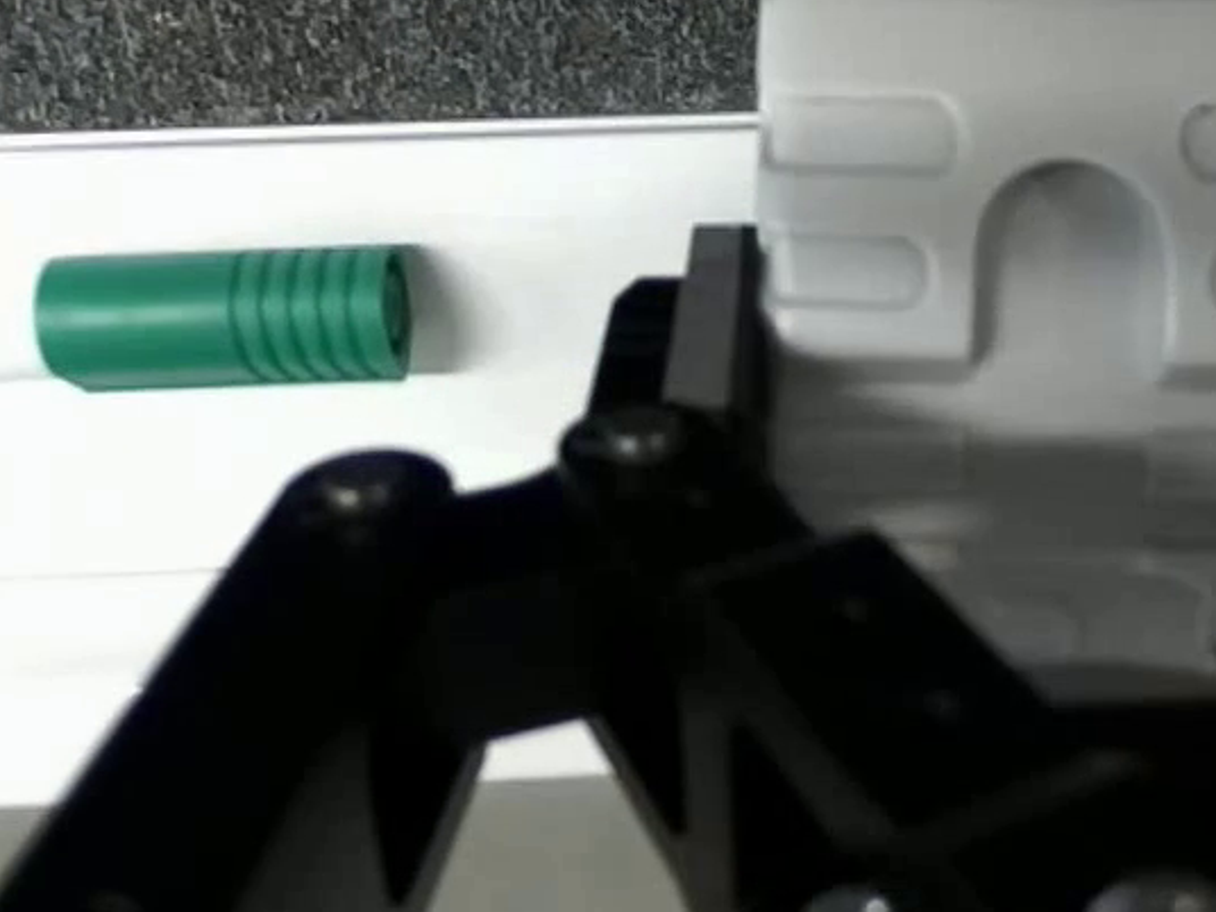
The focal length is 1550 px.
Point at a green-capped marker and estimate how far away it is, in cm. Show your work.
Position in the image: (268, 311)
Endpoints: (34, 325), (408, 312)
Size in the image = sqrt((408 - 34)^2 + (325 - 312)^2) = 374 px
Real size: about 4.4 cm
Distance from the camera = focal length * real size / size in the image = 1550 * 4.4 / 374 = 18.2 cm
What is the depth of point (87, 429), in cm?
20.8
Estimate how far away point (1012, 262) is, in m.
0.16
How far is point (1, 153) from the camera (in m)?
0.19
